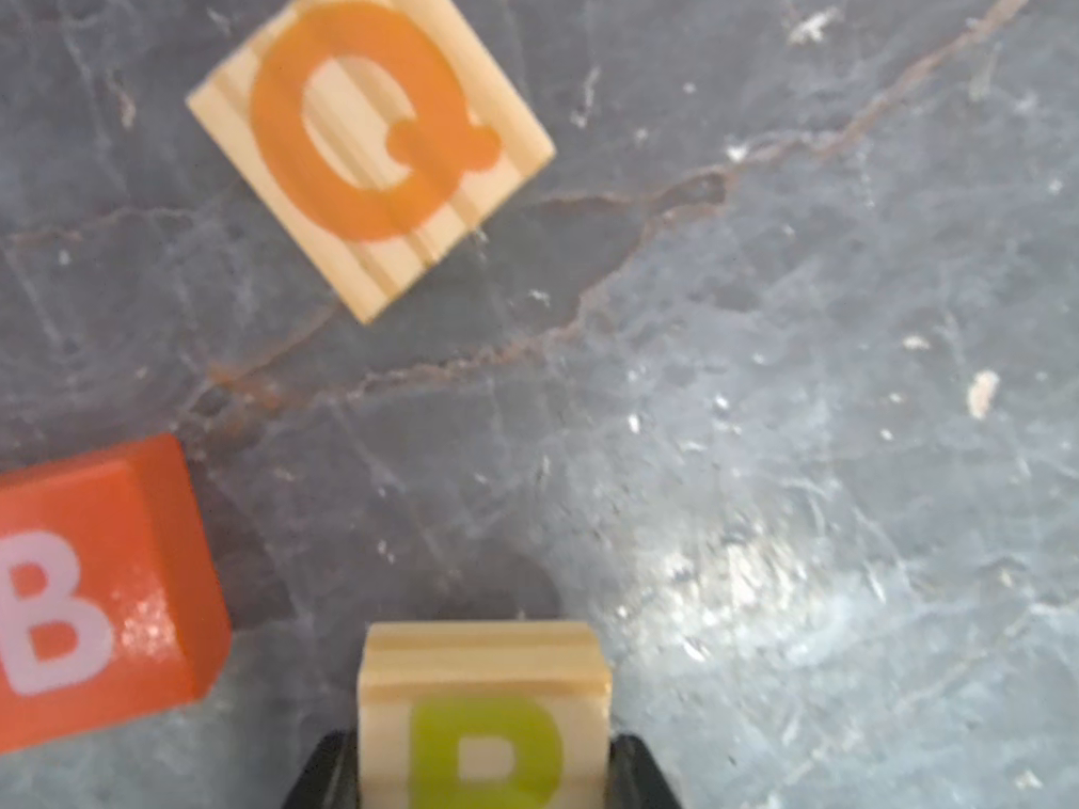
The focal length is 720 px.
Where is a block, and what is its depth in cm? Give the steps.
Position in the image: (371, 121)
Endpoints: (269, 206), (477, 38)
Span in pixels = sqrt((477 - 269)^2 + (206 - 38)^2) = 267 px
Physical span ≈ 2.9 cm
Depth = focal length * physical span / span in pixels = 720 * 2.9 / 267 = 7.8 cm
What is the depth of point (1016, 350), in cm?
10.3
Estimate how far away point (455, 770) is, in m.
0.086
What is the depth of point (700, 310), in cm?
9.9
